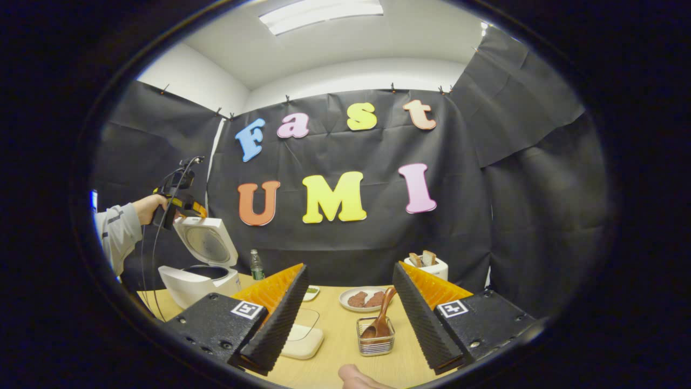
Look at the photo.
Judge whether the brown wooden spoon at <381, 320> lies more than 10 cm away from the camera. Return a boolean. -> True
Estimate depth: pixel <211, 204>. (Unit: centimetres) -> Roughly 96.8 cm.
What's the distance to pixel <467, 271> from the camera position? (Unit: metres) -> Roughly 0.746 m.
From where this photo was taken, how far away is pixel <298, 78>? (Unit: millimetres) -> Roughly 1590 mm.
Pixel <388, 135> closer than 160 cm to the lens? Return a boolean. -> True
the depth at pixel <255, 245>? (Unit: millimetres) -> Roughly 935 mm.
